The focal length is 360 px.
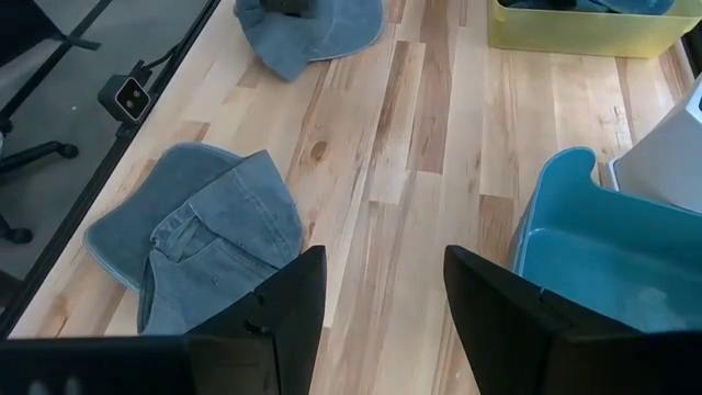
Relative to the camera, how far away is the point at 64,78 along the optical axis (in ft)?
5.746

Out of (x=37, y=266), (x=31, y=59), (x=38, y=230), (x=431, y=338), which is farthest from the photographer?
(x=31, y=59)

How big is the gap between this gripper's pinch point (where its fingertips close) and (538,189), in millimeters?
208

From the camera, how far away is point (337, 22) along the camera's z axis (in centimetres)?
50.6

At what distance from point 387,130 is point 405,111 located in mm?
40

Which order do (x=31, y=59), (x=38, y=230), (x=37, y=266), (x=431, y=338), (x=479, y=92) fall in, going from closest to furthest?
(x=431, y=338)
(x=37, y=266)
(x=479, y=92)
(x=38, y=230)
(x=31, y=59)

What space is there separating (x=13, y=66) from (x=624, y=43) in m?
2.540

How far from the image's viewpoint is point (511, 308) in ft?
0.225

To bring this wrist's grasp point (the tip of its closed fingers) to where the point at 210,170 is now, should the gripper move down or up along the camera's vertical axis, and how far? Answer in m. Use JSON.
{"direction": "up", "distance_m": 0.050}

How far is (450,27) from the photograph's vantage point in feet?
1.803

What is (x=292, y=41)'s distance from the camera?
48.3cm

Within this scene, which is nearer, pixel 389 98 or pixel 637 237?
pixel 637 237

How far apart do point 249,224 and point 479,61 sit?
390mm

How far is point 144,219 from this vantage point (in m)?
0.385

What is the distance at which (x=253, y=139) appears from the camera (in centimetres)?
45.5

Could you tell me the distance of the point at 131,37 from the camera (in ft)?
6.187

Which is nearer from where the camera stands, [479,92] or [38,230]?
[479,92]

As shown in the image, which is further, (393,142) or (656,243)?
(393,142)

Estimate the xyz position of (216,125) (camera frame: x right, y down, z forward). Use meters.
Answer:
(-0.186, -0.097, 0.470)

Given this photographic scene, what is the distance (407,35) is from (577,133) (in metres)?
0.280

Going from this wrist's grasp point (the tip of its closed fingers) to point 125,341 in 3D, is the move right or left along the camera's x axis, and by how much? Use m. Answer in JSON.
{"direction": "left", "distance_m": 0.033}

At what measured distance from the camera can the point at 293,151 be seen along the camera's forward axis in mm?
444

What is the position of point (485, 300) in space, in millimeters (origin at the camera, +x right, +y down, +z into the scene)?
(29, 22, 79)

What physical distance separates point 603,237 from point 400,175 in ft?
0.718

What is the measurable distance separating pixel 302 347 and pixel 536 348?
45 millimetres

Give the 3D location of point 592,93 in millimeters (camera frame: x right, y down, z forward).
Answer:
(316, -141, 472)

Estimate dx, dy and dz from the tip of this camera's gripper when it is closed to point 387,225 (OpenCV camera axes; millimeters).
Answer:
(23, 10, 281)
